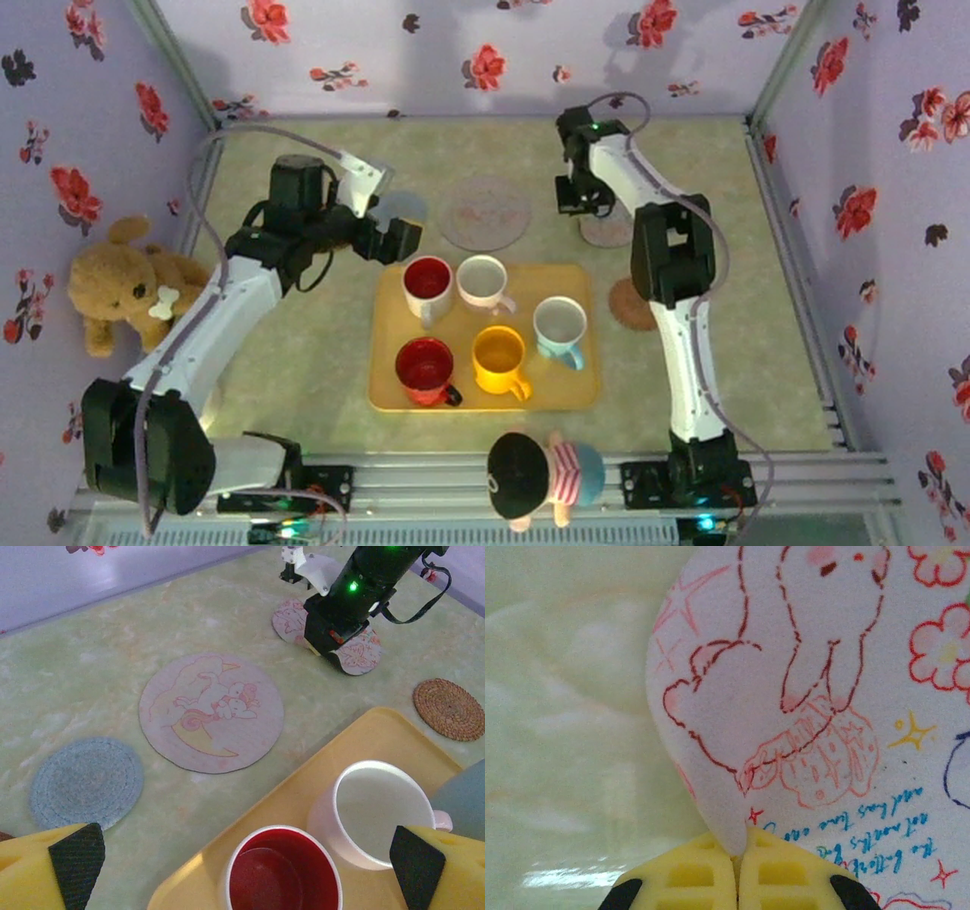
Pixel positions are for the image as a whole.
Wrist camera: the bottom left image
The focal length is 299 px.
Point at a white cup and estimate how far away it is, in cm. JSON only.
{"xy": [375, 811], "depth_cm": 27.9}
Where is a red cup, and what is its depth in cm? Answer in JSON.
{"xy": [283, 872], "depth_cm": 27.8}
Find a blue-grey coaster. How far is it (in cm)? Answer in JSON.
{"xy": [87, 781], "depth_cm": 30.1}
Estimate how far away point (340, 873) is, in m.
0.292
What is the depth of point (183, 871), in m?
0.269
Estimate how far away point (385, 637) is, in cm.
49.8
